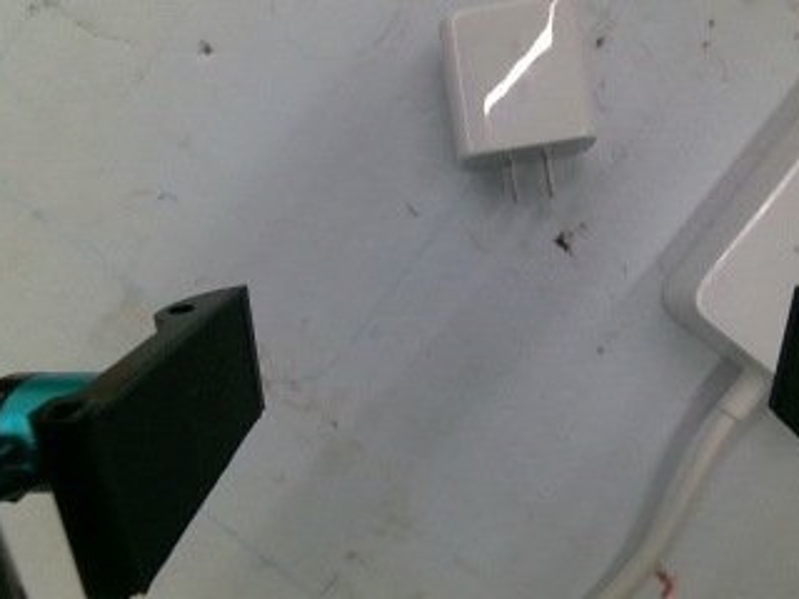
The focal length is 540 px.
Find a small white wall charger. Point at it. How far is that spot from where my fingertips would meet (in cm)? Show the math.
Where the fingertips would meet: pixel (513, 335), depth ~ 11.4 cm
Small white wall charger: pixel (515, 78), depth ~ 17.4 cm
Ahead = object depth - fingertip depth = 17.4 - 11.4 = 6.0 cm
Right of the fingertips ~ 0.6 cm
Down from the fingertips ~ -7.9 cm
Total distance = sqrt(ahead**2 + right**2 + down**2) = sqrt(6.0**2 + 0.6**2 + (-7.9)**2) = 9.9 cm
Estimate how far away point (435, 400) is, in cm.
20.7
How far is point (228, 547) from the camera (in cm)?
21.0
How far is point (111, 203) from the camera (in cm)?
20.8
